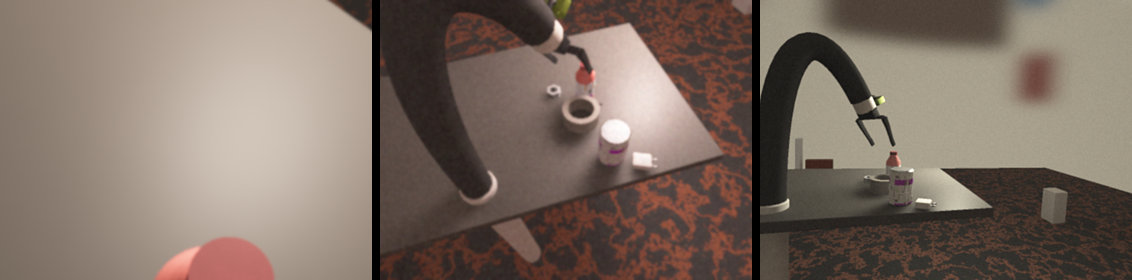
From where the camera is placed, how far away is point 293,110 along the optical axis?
397mm

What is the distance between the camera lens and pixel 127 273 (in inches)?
12.62

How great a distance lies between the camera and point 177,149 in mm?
371

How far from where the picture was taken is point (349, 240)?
13.53 inches
